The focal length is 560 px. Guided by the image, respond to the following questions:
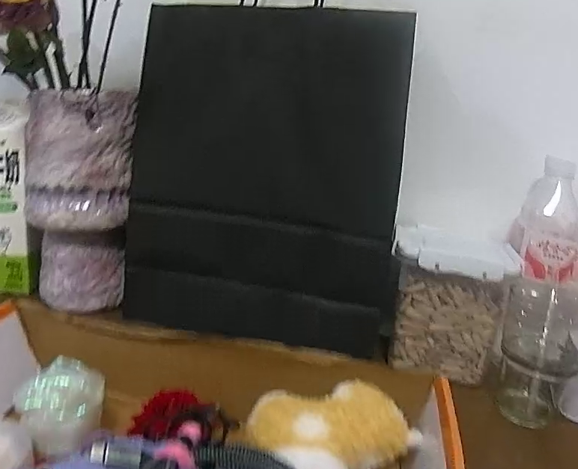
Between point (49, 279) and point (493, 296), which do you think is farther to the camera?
point (49, 279)

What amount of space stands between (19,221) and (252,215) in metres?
0.29

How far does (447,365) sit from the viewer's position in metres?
0.50

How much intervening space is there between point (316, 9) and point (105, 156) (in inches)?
9.91

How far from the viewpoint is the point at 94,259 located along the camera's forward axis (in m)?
0.57

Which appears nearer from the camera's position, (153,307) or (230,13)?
(230,13)

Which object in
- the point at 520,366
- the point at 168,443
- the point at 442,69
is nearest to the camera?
the point at 168,443

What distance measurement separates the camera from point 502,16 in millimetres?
527

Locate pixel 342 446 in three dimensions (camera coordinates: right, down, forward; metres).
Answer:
(0.032, 0.120, 0.302)

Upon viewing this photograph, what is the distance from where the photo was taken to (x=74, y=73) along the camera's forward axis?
55.8 cm

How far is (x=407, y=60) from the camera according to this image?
44.3cm

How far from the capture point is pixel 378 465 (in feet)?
1.04

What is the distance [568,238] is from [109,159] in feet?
1.52

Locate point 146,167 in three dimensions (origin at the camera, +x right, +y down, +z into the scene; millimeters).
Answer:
(-136, -68, 526)

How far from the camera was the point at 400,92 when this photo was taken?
17.74 inches

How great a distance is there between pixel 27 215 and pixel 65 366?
278 mm

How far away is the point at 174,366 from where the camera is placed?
0.39 m

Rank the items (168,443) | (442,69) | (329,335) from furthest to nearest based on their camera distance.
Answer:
(442,69) > (329,335) > (168,443)

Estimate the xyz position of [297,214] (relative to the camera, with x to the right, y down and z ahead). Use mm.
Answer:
(8, -18, 501)

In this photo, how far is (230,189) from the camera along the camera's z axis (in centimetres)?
51.3

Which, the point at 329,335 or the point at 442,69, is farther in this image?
the point at 442,69

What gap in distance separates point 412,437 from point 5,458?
0.25 meters

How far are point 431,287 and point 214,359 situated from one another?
0.21 meters
